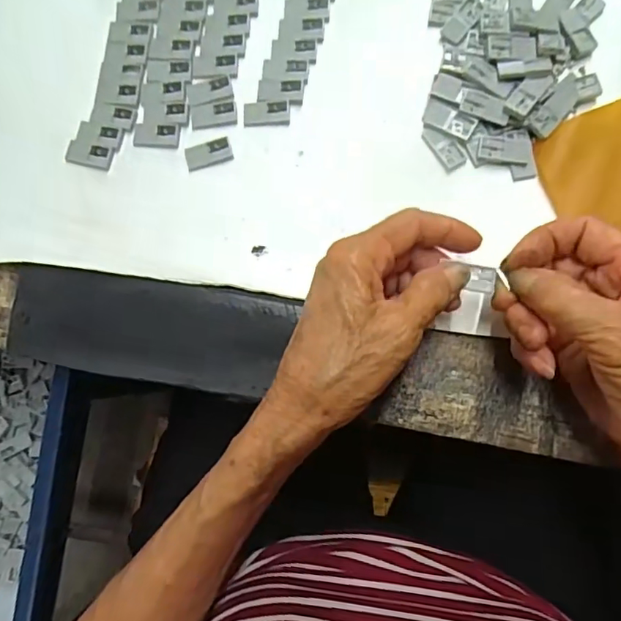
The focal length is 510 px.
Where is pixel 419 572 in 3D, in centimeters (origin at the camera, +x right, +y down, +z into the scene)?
(6.6, 15.9, 31.1)

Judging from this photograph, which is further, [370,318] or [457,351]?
[457,351]

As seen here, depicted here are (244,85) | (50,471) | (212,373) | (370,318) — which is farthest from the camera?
(50,471)

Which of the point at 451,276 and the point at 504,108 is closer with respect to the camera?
the point at 451,276

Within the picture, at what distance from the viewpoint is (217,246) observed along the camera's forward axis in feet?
0.974

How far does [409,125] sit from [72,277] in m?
0.214

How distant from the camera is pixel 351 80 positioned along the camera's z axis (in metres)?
0.312

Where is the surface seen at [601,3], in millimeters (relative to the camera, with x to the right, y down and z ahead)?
(172, -182, 309)

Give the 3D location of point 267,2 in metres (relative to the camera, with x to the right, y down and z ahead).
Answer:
(-0.027, -0.190, 0.319)

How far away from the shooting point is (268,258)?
11.70 inches

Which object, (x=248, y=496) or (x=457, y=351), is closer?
(x=248, y=496)

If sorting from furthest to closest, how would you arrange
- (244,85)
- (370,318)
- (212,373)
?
(244,85), (212,373), (370,318)

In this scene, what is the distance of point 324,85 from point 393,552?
291 mm

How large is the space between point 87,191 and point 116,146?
33 mm

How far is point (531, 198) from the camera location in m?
0.294

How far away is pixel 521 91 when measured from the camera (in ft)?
0.959

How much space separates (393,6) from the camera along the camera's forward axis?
0.318 metres

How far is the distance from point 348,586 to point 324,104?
11.05 inches

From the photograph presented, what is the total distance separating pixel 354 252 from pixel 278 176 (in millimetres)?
108

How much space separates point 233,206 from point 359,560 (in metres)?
0.226

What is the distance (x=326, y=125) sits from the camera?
1.013ft

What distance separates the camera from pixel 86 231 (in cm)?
30.0

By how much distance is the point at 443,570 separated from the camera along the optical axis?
0.317 m
